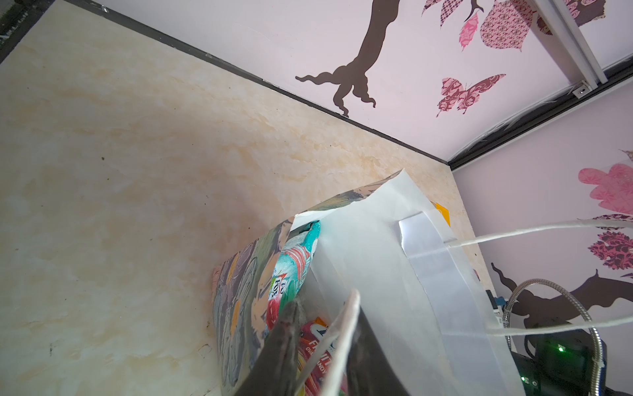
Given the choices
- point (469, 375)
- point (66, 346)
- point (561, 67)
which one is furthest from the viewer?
point (561, 67)

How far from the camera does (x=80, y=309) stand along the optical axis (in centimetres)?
23.8

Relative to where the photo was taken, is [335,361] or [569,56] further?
[569,56]

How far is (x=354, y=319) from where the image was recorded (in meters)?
0.078

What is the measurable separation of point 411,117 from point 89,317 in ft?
2.643

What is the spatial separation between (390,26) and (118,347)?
0.666 metres

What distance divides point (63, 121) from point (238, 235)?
0.268m

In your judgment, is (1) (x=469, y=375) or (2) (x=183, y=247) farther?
(2) (x=183, y=247)

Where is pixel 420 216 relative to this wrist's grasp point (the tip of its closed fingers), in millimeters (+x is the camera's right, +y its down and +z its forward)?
(88, -28, 99)

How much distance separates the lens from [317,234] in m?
0.287

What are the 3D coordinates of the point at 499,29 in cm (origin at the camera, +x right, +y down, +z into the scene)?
(41.4, -34.2, 50.8)

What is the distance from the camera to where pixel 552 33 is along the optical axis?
1.688ft

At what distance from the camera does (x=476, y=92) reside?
662 mm

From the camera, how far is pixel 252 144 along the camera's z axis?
436mm

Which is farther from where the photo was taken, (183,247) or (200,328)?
(183,247)

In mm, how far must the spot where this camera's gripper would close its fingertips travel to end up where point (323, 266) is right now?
224

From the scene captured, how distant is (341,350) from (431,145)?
90.8cm

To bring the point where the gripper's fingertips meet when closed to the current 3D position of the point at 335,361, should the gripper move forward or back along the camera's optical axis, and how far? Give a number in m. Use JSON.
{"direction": "back", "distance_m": 0.022}

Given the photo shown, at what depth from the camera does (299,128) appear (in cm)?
52.2

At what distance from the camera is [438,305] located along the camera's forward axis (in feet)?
0.664

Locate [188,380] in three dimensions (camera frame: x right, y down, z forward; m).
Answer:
(-0.155, 0.211, 0.260)

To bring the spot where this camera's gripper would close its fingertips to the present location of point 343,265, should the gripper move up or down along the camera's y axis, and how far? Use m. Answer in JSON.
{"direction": "down", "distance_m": 0.042}

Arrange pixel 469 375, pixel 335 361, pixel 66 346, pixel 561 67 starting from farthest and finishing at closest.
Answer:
pixel 561 67 → pixel 66 346 → pixel 469 375 → pixel 335 361

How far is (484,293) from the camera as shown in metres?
0.179

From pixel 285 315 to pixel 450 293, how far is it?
0.173 metres

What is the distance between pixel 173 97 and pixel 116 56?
0.318 feet

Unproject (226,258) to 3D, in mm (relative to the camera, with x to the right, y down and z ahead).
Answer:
(-141, 99, 332)
